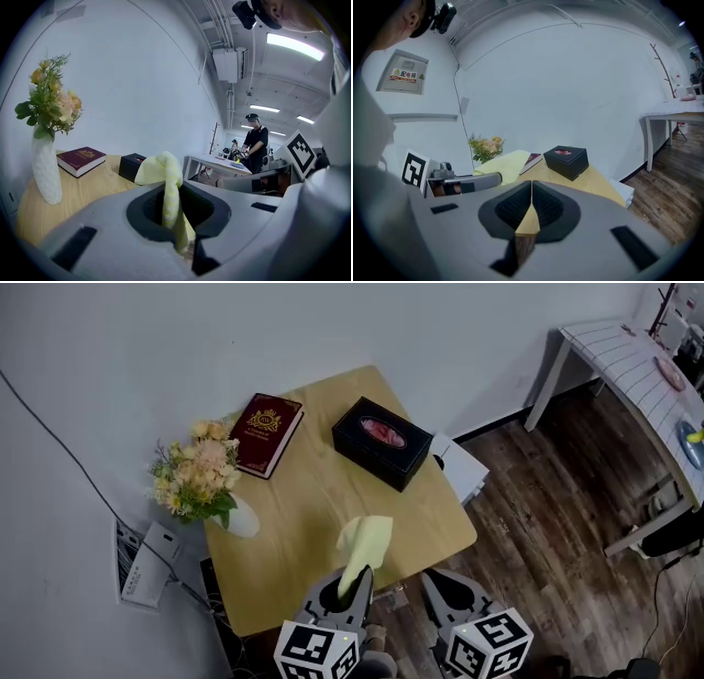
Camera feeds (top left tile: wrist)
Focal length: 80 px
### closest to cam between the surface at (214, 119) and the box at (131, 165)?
Out of the surface at (214, 119) and the box at (131, 165), closest to the camera is the box at (131, 165).

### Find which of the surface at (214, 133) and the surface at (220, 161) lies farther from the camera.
Comparing how far the surface at (214, 133) and the surface at (220, 161) are from the camera, the farther is the surface at (214, 133).

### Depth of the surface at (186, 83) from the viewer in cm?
From where the picture was taken, the surface at (186, 83) is about 102.9 cm away.

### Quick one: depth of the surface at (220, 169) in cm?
In camera coordinates, the surface at (220, 169) has a depth of 107.8 cm.

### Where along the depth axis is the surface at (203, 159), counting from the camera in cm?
Along the camera's viewing axis, the surface at (203, 159) is 126.0 cm out.

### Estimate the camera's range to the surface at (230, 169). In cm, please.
Looking through the camera, the surface at (230, 169) is about 100.2 cm away.

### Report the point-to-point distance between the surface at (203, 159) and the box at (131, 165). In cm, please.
The distance from the surface at (203, 159) to the box at (131, 165) is 114.0 cm.

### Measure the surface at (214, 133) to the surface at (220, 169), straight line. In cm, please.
The surface at (214, 133) and the surface at (220, 169) sit about 143.5 cm from each other.

